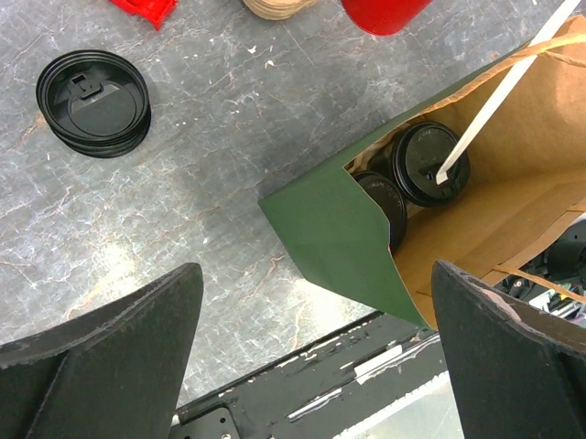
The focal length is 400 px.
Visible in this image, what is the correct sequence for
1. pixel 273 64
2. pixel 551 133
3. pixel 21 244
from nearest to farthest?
pixel 551 133
pixel 21 244
pixel 273 64

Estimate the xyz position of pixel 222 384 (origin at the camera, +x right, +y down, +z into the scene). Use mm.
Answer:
(-79, 187, 451)

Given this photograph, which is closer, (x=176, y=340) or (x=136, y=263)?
(x=176, y=340)

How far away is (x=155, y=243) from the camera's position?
436mm

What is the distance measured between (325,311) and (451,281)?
1.228ft

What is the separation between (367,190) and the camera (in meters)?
0.372

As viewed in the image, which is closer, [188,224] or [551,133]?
[551,133]

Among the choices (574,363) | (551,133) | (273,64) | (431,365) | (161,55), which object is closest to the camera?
(574,363)

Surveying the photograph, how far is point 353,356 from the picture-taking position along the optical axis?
0.492 metres

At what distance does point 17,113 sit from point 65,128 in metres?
0.077

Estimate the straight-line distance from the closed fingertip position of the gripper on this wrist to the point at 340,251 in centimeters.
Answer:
15.1

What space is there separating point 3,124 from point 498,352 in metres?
0.471

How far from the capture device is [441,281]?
5.18 inches

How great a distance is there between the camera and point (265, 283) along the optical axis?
1.528 ft

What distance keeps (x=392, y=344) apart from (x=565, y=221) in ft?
1.016

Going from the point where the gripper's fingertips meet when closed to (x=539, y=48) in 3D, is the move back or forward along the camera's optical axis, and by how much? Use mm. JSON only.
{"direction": "forward", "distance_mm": 80}

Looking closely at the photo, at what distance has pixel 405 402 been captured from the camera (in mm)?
508

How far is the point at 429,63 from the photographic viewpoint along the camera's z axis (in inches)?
20.78

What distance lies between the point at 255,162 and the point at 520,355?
40.7 centimetres

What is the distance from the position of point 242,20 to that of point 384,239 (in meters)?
0.362

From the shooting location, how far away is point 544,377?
0.070 m

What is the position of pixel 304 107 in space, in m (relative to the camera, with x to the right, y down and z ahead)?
(0.015, -0.136, 0.481)

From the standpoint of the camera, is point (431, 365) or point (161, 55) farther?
point (431, 365)

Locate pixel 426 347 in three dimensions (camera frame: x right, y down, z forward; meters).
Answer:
(0.178, 0.172, 0.515)

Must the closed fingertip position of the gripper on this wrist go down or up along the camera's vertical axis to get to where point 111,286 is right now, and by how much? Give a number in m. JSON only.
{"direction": "down", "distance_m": 0.051}

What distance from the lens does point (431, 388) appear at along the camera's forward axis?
0.518 metres

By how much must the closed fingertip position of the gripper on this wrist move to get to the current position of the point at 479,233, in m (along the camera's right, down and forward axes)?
(0.138, -0.008, 0.153)
